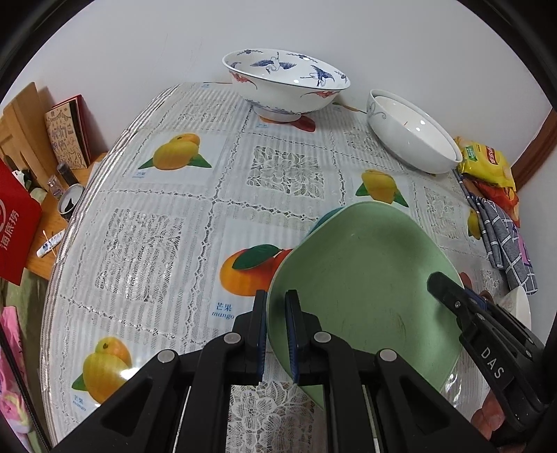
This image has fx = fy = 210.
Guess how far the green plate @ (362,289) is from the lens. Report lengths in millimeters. Approximately 149 millimeters
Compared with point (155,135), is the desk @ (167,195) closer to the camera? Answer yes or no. Yes
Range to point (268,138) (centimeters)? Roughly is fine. Approximately 25 centimeters
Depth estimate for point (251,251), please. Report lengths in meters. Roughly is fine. Approximately 0.18 meters
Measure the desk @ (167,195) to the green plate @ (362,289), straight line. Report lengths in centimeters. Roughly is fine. Approximately 19 centimeters
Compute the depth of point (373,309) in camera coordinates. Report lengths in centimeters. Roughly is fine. Approximately 14 centimeters
